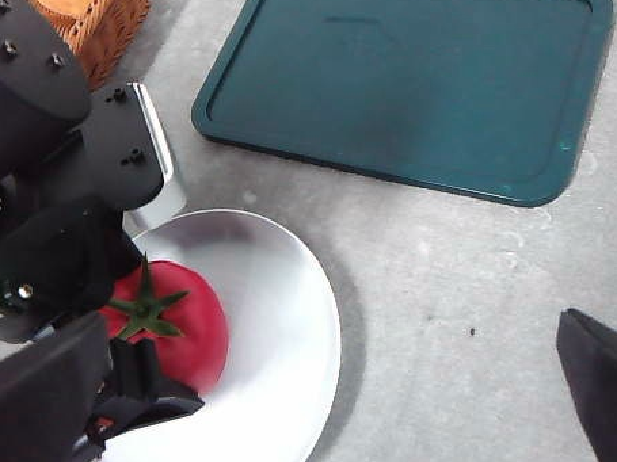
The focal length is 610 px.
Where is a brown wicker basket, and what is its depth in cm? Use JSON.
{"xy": [99, 35], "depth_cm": 47.0}
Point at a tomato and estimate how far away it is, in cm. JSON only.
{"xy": [163, 304], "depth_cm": 30.5}
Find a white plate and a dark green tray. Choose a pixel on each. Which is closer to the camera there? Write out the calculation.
White plate: pixel (229, 457), depth ≈ 33.1 cm
Dark green tray: pixel (446, 83), depth ≈ 39.8 cm
Comparison: 33.1 < 39.8
Closer: white plate
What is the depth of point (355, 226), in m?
0.376
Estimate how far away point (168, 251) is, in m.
0.396
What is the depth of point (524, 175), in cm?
35.3
